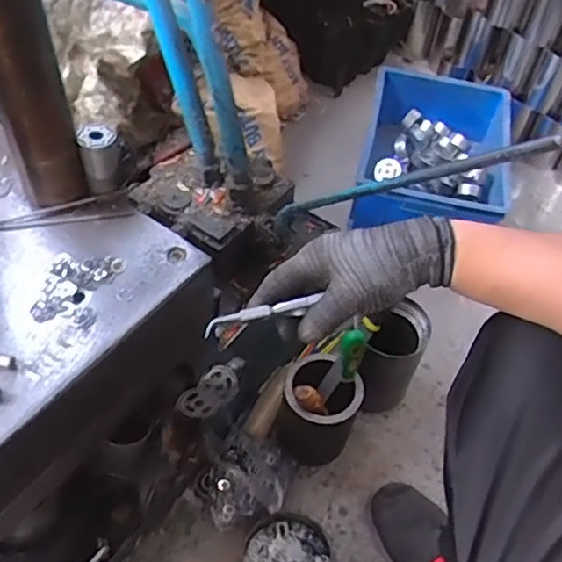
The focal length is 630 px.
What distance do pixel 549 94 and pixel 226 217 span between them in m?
0.927

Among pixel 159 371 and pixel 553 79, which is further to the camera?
pixel 553 79

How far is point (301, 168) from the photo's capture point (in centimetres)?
139.7

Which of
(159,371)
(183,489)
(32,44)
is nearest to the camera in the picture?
(32,44)

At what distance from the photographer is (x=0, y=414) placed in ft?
1.687

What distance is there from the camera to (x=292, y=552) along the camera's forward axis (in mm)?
874

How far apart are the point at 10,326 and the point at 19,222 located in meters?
0.131

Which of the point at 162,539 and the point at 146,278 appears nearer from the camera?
the point at 146,278

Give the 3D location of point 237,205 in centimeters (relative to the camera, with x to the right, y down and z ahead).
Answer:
(-5.5, -9.6, 80.3)

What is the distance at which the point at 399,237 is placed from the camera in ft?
1.643

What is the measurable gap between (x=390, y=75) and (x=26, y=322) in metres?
1.078

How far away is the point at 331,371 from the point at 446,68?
95.5 cm

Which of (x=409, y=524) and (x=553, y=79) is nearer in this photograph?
(x=409, y=524)

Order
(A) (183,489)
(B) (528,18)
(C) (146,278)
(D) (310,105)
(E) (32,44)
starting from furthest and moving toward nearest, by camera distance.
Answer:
(D) (310,105)
(B) (528,18)
(A) (183,489)
(C) (146,278)
(E) (32,44)

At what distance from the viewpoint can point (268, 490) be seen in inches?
33.94

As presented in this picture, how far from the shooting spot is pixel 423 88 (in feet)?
4.694

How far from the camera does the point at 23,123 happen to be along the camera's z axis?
1.952 ft

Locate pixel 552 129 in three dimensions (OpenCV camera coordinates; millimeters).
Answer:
(604, -336, 1381)

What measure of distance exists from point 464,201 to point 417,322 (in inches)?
12.08

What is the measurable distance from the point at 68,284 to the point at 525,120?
3.765 feet

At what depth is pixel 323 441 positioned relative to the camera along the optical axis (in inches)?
38.55

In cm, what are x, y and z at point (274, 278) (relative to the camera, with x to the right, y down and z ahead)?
(-0.5, -0.2, 53.9)

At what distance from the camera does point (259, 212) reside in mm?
820
